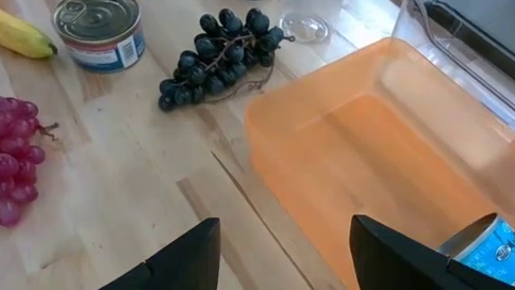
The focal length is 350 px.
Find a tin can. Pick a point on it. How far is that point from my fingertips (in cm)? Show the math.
Where the fingertips would meet: at (293, 235), depth ~ 10.9 cm
Tin can: at (97, 31), depth ~ 34.1 cm
Forward = object depth - fingertip depth = 34.1 - 10.9 = 23.2 cm
Right of the fingertips ~ -17.1 cm
Down from the fingertips ~ -16.1 cm
Straight-line distance = sqrt(forward**2 + right**2 + down**2) = sqrt(23.2**2 + (-17.1)**2 + (-16.1)**2) = 33.0 cm
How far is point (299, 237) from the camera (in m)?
0.294
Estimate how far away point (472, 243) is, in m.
0.213
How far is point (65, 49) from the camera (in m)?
0.379
